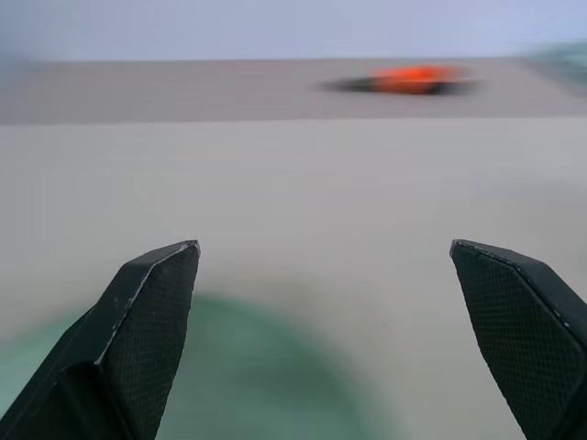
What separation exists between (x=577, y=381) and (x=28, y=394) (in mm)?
87

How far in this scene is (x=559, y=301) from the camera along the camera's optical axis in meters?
0.065

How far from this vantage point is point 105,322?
0.202 ft

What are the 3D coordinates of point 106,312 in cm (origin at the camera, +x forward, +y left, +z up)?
(6.4, 3.3, -1.6)

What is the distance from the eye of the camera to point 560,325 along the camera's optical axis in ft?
0.200

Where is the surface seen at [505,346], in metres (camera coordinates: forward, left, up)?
(0.076, -0.045, -0.027)

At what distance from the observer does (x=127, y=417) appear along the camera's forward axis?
62mm

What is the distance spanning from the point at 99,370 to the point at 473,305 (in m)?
0.083

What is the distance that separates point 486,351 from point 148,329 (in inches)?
2.99

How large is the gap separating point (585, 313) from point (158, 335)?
8.0 centimetres

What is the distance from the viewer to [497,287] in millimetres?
79

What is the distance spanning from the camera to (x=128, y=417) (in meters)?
0.062

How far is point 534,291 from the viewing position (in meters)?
0.069

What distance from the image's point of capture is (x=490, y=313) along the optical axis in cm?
8.2

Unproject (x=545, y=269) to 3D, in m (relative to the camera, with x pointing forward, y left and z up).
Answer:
(0.073, -0.051, -0.010)

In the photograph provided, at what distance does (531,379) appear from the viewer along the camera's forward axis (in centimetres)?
6.8

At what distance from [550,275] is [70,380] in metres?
0.089

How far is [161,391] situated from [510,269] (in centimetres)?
7.7
